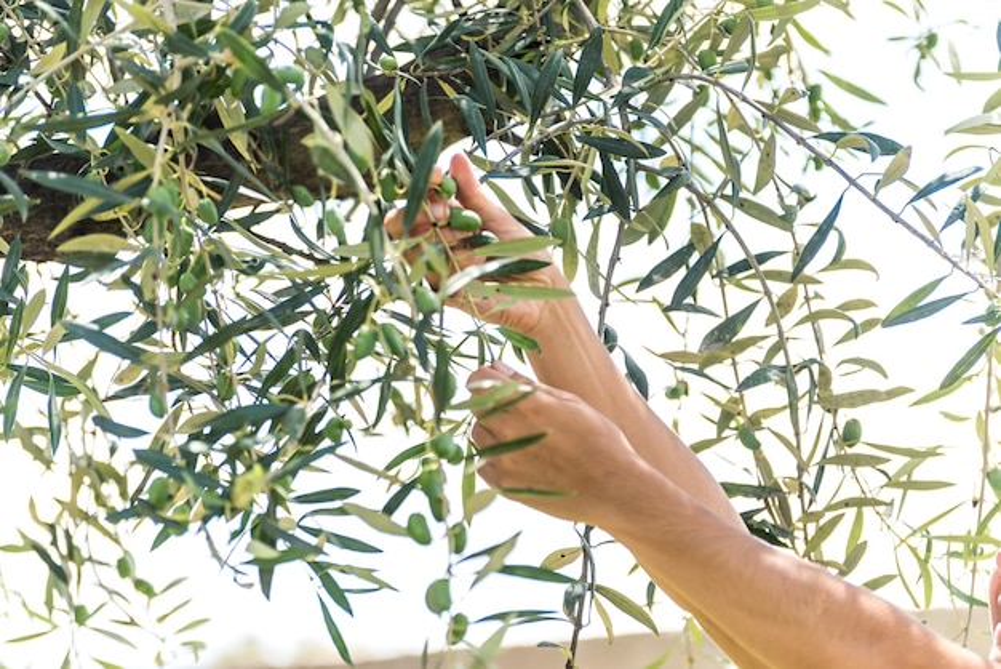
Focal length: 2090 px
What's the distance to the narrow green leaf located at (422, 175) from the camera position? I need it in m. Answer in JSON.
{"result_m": 1.268}
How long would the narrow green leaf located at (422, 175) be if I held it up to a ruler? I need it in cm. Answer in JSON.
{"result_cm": 6.8}
